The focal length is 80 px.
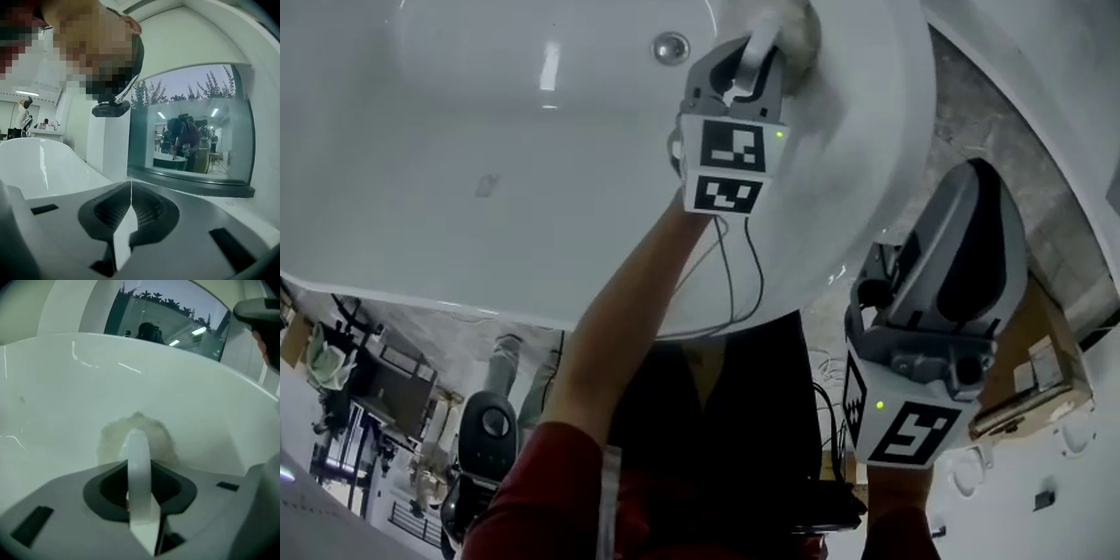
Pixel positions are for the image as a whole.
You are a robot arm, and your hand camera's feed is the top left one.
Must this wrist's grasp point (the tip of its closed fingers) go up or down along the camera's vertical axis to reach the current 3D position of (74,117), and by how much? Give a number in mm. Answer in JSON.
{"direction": "up", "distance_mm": 466}

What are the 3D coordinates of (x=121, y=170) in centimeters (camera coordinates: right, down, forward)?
(-11.9, 20.1, 51.7)

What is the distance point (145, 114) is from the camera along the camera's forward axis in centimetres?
80.1

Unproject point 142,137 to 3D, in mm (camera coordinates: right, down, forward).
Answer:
(30, -29, 806)

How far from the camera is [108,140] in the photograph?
425 mm

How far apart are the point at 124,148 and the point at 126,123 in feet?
0.557

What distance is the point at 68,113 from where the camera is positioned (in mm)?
1457

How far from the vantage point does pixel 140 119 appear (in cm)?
81.4

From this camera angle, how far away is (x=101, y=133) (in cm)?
40.8

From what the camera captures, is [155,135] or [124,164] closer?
[124,164]

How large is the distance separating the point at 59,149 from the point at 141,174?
0.818m

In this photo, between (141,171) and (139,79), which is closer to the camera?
(139,79)

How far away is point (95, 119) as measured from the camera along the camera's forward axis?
0.457 meters

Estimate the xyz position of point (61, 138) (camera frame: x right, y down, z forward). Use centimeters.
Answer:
(-113.2, -3.2, 90.0)

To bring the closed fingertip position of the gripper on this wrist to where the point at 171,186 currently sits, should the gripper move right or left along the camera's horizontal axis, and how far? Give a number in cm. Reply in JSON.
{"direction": "right", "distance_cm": 20.9}

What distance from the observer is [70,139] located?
119.3 centimetres

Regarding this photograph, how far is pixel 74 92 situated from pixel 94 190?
2.399 metres

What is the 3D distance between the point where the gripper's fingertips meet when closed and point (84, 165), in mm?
461

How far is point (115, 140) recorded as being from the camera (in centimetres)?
46.7

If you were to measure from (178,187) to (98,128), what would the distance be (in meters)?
0.579

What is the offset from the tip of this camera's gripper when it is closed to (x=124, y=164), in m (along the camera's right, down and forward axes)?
(-0.089, 0.115, 0.435)

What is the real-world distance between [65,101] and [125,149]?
6.729ft

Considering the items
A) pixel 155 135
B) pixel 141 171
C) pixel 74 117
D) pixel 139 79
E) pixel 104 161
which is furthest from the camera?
pixel 74 117

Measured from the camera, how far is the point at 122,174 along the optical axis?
520mm

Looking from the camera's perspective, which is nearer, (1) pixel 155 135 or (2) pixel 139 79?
(2) pixel 139 79

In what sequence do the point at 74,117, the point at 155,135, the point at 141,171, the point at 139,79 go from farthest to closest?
the point at 74,117 > the point at 155,135 > the point at 141,171 > the point at 139,79

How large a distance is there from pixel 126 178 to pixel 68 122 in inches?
73.40
